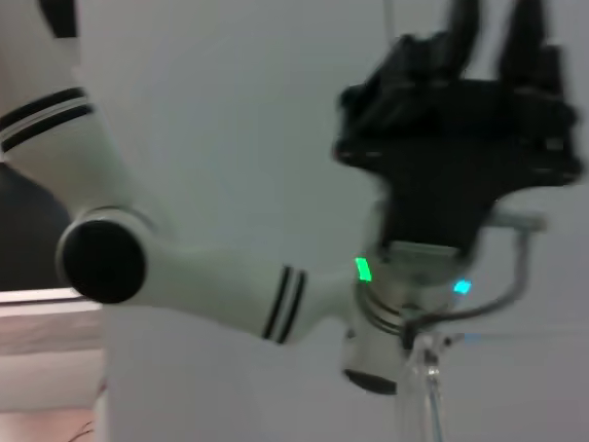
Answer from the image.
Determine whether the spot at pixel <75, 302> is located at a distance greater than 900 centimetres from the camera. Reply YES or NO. NO.
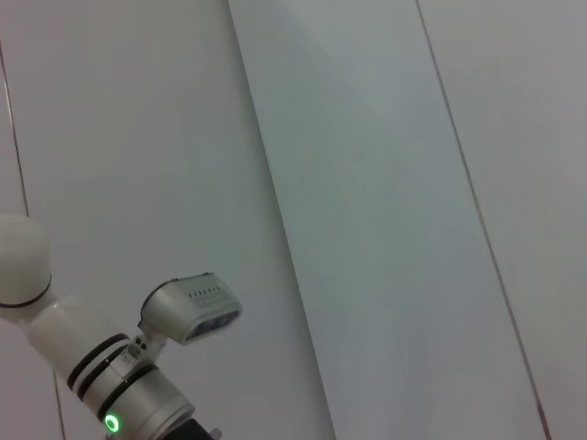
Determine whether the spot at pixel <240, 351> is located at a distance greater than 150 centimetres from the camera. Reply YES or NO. NO.
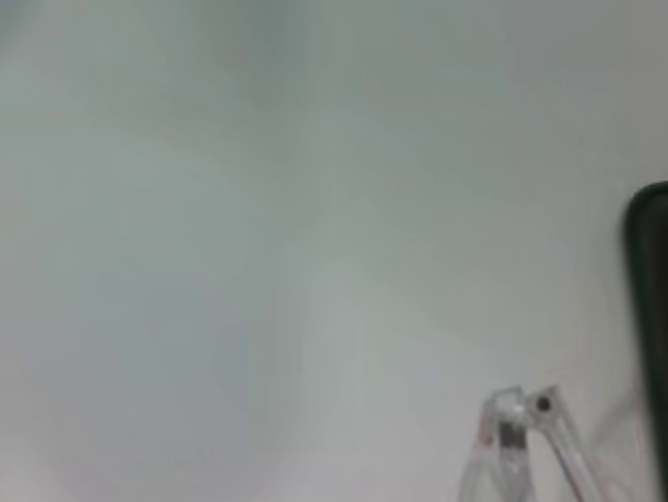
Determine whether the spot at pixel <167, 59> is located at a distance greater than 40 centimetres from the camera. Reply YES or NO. NO.
